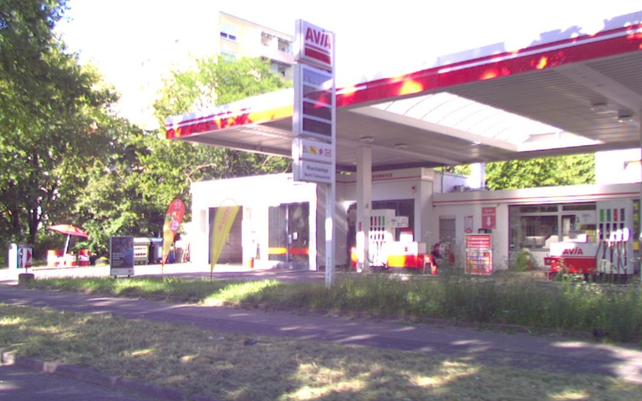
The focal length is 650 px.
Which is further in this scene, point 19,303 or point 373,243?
point 373,243

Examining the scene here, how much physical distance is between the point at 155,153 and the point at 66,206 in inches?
248

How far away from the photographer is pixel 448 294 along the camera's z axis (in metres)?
12.4

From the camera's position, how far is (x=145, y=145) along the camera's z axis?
41.0 metres

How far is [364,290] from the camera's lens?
1338 centimetres

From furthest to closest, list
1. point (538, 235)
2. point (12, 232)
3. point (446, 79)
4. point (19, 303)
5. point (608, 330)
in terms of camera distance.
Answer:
point (12, 232) → point (538, 235) → point (446, 79) → point (19, 303) → point (608, 330)

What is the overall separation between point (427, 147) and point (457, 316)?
586 inches

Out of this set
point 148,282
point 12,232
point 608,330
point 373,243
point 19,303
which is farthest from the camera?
point 12,232

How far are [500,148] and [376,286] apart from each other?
15340mm

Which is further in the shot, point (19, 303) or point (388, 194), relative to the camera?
point (388, 194)

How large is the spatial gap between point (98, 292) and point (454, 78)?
10.5m

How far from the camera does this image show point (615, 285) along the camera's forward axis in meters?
10.7

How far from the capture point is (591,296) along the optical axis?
11.3m

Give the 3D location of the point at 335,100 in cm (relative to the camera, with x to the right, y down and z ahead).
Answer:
(29, -225, 1521)

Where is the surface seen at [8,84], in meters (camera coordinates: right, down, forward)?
(-8.24, -2.98, 16.21)

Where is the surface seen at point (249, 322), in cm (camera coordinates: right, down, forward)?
(-128, 212, 1140)

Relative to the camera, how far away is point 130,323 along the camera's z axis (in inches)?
415

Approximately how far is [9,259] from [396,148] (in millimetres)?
24173

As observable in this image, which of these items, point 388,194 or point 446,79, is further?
point 388,194

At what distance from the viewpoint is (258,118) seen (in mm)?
18927

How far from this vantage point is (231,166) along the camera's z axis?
1678 inches

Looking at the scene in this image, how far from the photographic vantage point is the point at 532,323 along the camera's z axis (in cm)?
1095

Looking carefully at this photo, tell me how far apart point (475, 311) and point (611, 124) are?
42.4 ft
